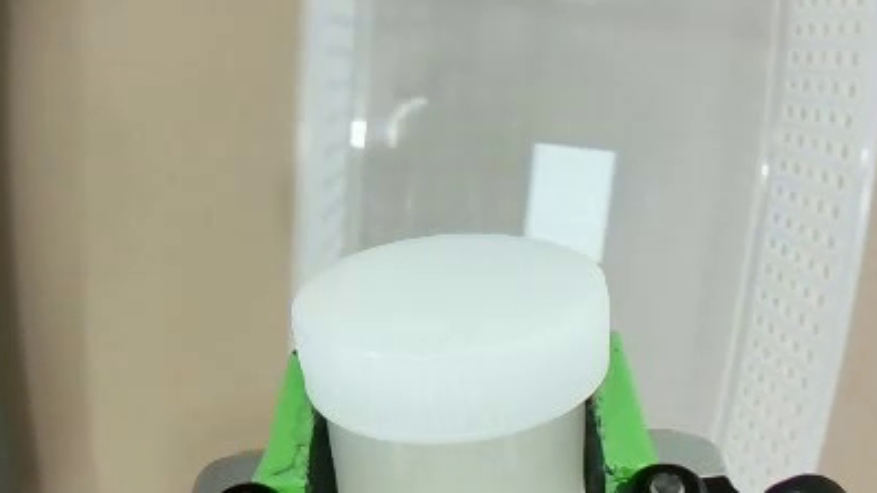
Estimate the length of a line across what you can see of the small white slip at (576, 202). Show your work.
Actual size ≈ 3.6 cm
Opposite edges: (529, 197), (610, 207)
Size in the image = √((610 - 529)² + (207 - 197)²) = 82 px
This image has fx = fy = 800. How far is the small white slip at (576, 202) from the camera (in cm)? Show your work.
Distance = focal length · actual size / size in the image = 800 · 3.6 / 82 = 35.1 cm
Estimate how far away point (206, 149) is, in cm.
33.3
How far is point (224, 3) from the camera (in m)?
0.32
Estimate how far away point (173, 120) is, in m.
0.33
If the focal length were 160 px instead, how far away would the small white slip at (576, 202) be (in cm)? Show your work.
Distance = focal length · actual size / size in the image = 160 · 3.6 / 82 = 7.0 cm
